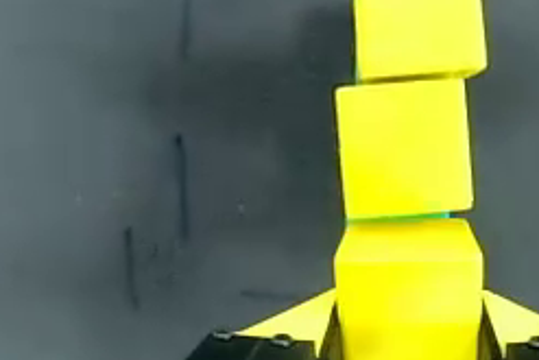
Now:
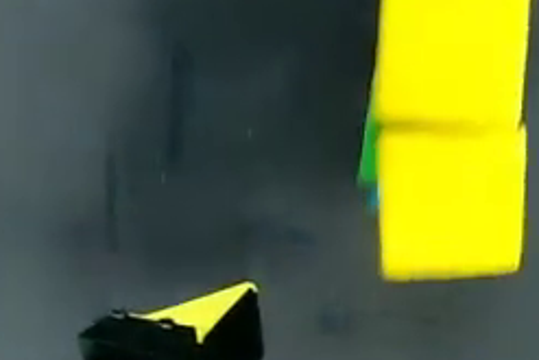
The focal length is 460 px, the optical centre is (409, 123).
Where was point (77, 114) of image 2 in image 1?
[90, 197]
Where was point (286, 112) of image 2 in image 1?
[280, 182]
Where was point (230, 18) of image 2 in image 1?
[218, 101]
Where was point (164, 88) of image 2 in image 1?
[167, 169]
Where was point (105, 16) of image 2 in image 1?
[105, 106]
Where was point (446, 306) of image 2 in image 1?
hidden
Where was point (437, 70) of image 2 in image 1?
[392, 164]
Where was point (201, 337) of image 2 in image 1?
on the gripper
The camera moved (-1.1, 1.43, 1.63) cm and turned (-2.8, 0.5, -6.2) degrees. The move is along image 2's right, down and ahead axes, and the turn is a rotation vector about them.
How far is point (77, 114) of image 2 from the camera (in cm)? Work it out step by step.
In image 1: (90, 197)
Lens distortion: too large to triangulate
Depth ~ 17.1 cm
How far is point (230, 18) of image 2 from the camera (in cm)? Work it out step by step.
In image 1: (218, 101)
Lens distortion: too large to triangulate
Depth ~ 17.3 cm
